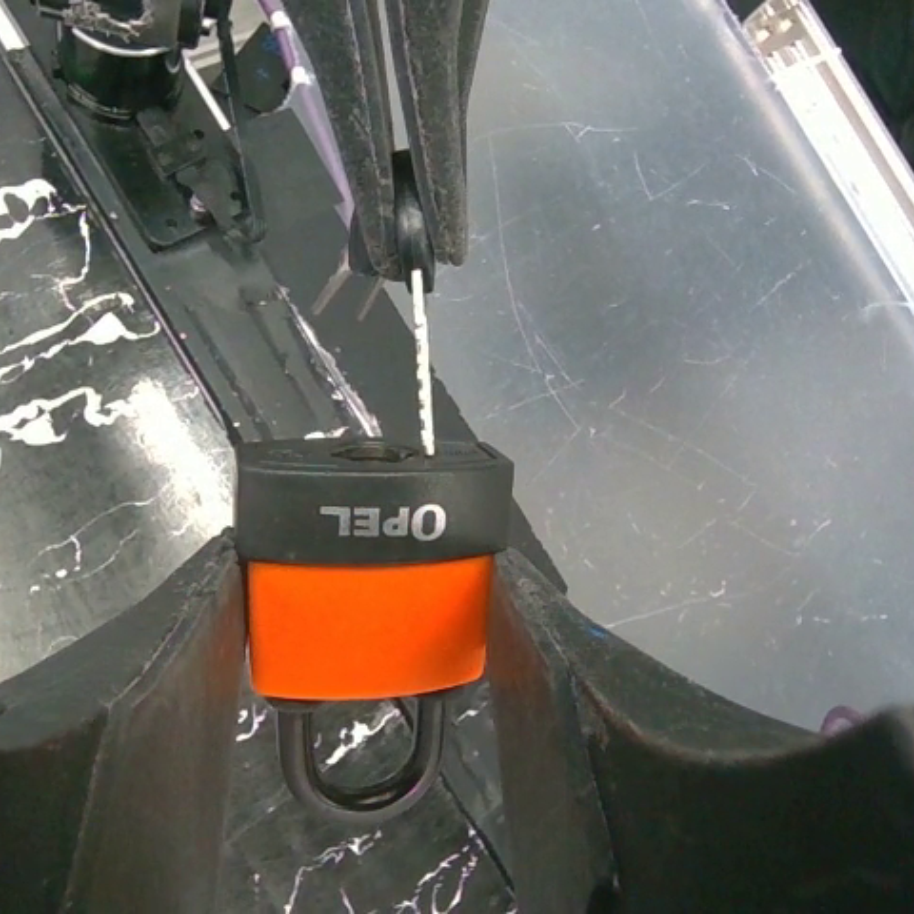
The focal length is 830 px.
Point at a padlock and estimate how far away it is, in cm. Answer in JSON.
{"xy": [374, 522], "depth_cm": 12.7}
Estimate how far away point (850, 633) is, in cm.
53.9
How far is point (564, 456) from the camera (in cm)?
49.3
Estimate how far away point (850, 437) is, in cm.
57.5
